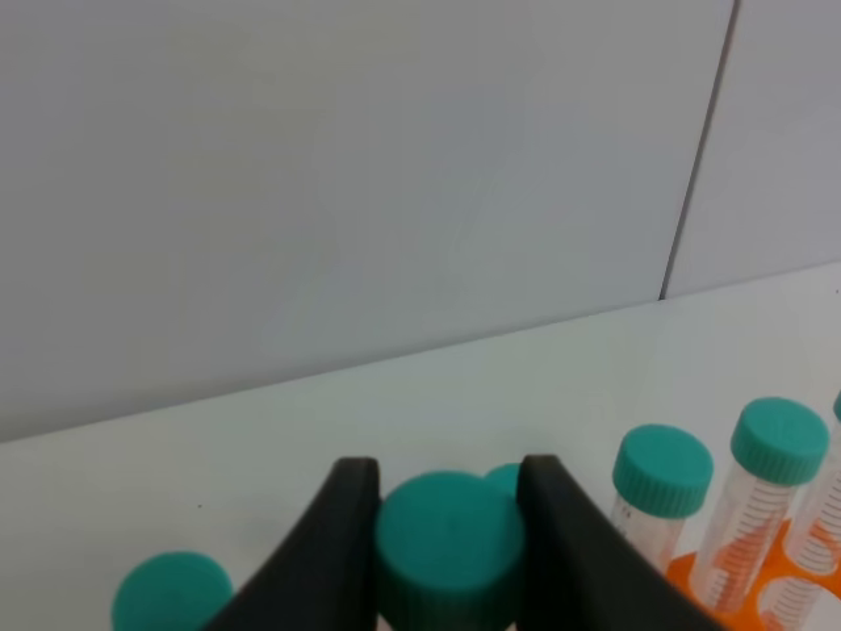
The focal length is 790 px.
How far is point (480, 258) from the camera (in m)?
0.403
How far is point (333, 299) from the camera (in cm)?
37.9
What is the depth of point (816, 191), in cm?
48.3
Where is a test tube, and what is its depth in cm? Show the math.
Pixel: (448, 548)
Edge pixels: (376, 550), (523, 550)
Size in the image = 523 - 376 = 147 px
Real size ≈ 1.9 cm
Distance = focal length × real size / size in the image = 790 × 1.9 / 147 = 10.2 cm
